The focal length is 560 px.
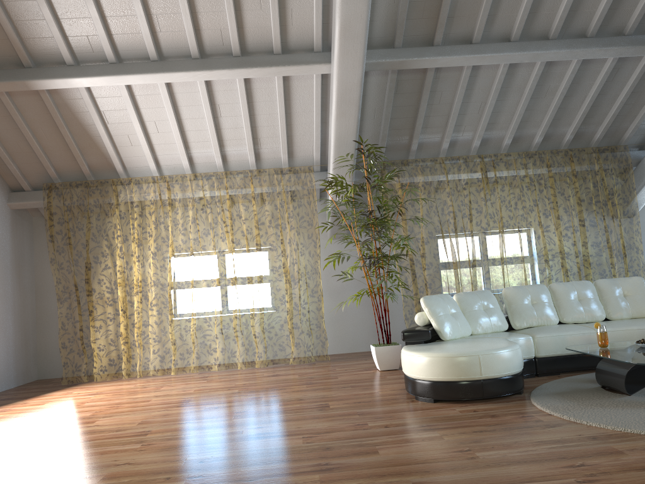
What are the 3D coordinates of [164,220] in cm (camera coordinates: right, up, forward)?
(-443, 59, 1562)

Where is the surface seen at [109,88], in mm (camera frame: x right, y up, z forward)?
(-2349, 1690, 6155)

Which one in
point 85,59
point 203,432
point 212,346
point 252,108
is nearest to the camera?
point 203,432

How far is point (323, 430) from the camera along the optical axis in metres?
3.59

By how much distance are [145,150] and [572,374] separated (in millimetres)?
5366

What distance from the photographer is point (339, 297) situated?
319 inches

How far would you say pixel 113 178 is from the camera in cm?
744

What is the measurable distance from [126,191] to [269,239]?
4.62 meters

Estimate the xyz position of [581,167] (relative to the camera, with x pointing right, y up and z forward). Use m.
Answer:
(5.77, 1.65, 12.46)

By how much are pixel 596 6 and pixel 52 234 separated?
23.5 m

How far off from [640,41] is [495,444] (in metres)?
5.13

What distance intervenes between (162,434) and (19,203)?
15.9 ft

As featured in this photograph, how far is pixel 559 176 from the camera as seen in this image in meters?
12.6

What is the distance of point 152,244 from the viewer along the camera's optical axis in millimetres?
14489

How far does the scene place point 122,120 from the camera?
21.6 feet

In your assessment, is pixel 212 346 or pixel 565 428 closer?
pixel 565 428

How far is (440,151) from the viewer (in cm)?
754

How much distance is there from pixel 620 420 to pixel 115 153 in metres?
6.07

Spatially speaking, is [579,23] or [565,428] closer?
[565,428]

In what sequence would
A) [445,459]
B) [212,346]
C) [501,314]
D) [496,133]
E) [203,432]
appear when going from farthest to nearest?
[212,346] → [496,133] → [501,314] → [203,432] → [445,459]

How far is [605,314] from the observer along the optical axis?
5.45m

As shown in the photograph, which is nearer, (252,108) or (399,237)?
(399,237)

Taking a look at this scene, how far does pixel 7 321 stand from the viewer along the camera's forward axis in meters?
7.08
